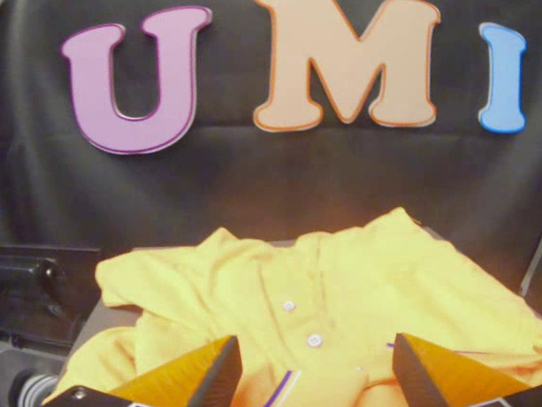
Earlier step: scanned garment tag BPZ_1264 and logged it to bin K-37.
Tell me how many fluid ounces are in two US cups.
Two US cups contain 16 US fluid ounces.
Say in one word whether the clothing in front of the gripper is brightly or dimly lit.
Brightly
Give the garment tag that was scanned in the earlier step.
Garment tag BPZ_1264
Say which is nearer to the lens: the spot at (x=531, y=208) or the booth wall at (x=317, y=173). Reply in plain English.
Going with the booth wall at (x=317, y=173).
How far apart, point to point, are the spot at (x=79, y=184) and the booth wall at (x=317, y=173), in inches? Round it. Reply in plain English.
Best guess: 19 inches.
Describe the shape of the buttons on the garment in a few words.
Small and round
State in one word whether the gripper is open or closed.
Open
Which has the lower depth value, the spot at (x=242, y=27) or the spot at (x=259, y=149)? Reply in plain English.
That's the spot at (x=242, y=27).
